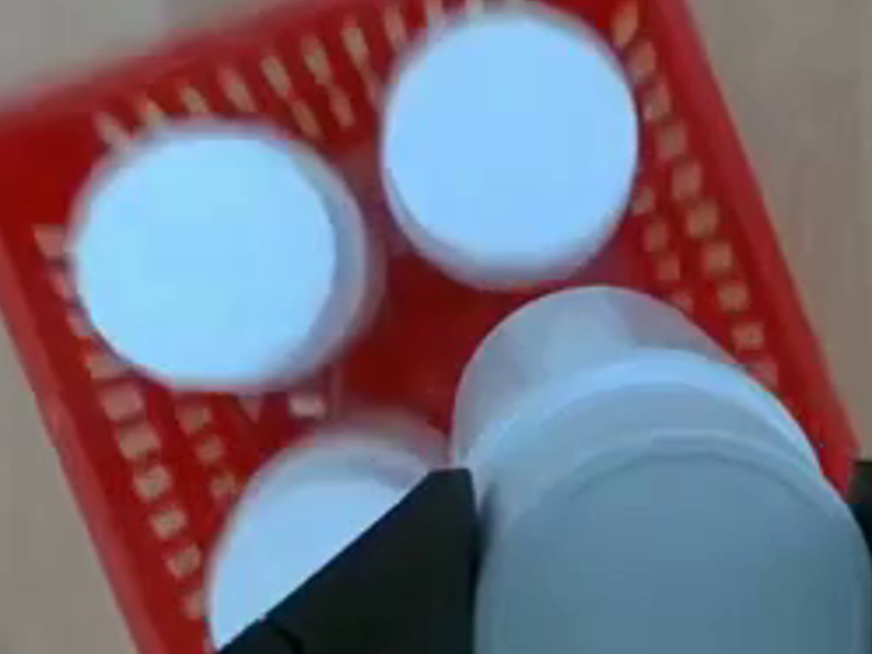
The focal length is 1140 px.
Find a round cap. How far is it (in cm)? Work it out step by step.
Location: (513, 124)
Endpoints: (509, 8), (509, 281)
Size in pixels = 281 - 8 = 273 px
Actual size ≈ 4.1 cm
Distance = focal length · actual size / size in pixels = 1140 · 4.1 / 273 = 17.1 cm
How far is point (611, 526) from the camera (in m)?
0.094
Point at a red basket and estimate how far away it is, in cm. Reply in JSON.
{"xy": [162, 449], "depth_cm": 18.7}
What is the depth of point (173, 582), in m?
0.188
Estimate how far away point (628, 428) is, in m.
0.097
